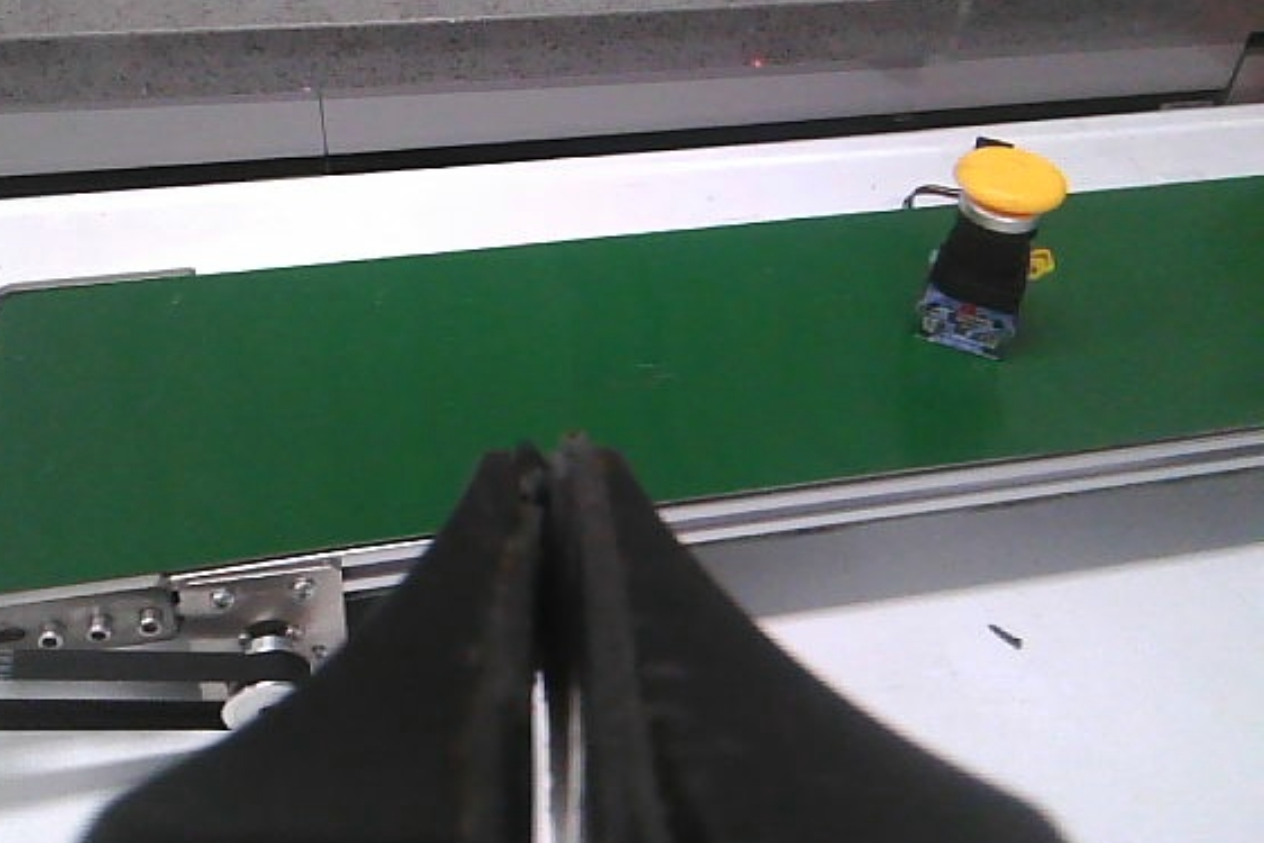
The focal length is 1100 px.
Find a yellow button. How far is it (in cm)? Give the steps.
Pixel: (1017, 183)
Endpoints: (959, 180), (1064, 180)
Span in the image = 1064 - 959 = 105 px
Real span ~ 3.8 cm
Depth = focal length * real span / span in the image = 1100 * 3.8 / 105 = 39.8 cm
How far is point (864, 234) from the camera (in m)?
0.487
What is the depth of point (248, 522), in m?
0.355
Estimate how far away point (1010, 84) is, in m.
0.697
